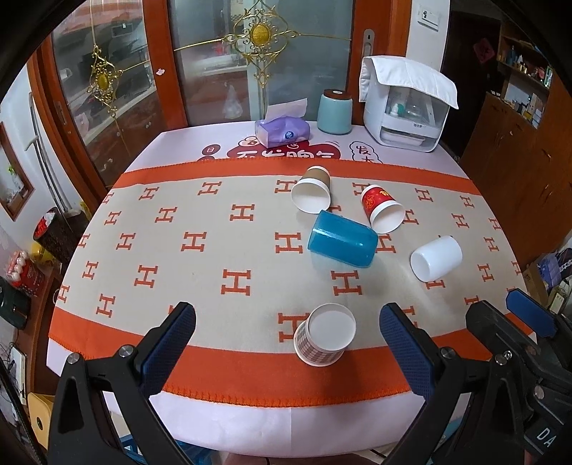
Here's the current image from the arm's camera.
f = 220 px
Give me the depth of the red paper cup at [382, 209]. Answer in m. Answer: 0.348
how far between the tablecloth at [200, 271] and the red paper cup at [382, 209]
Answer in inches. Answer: 12.8
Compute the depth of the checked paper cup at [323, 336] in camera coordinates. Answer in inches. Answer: 8.2
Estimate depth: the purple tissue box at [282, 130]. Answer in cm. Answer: 54.8
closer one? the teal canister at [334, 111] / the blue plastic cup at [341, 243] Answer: blue plastic cup
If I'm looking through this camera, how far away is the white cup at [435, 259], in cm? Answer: 29.9
